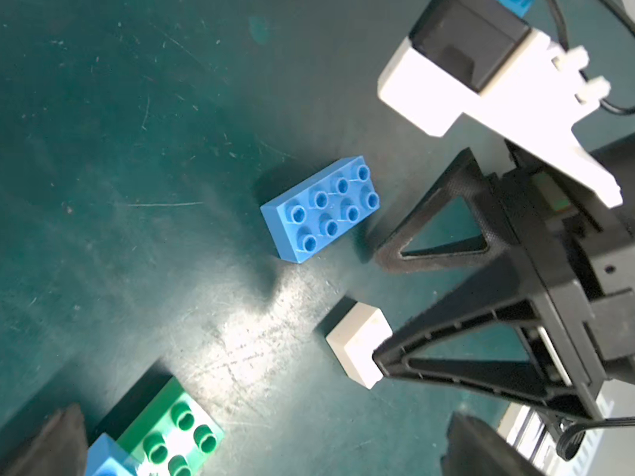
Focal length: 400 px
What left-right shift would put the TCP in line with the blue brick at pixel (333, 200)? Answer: 3.7 cm right
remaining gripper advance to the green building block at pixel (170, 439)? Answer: 5.4 cm
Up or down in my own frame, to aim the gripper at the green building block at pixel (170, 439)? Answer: down
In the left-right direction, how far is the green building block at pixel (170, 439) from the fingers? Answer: 4.3 cm left
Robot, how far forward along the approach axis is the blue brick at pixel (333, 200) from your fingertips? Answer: 14.0 cm
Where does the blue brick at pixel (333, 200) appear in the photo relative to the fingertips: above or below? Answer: above
